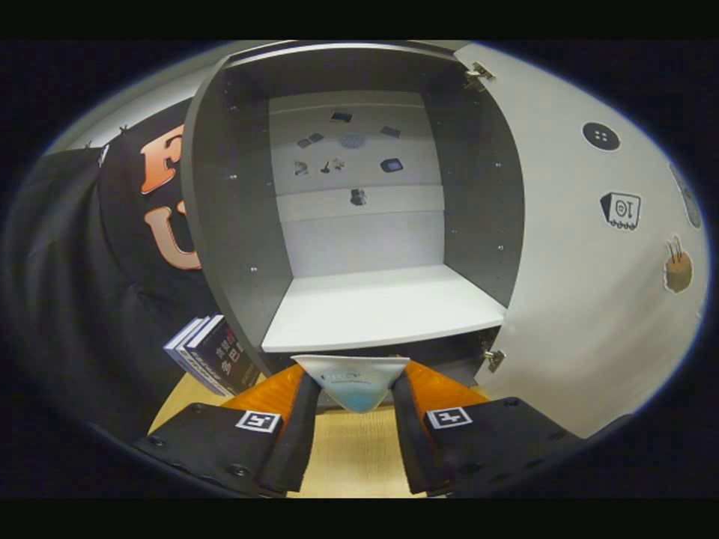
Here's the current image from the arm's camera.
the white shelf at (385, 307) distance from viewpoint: 41.9 cm.
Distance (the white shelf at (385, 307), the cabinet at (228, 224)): 29.2 cm.
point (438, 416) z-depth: 7.1 cm.
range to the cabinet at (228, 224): 28.4 cm.
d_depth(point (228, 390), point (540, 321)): 18.3 cm.
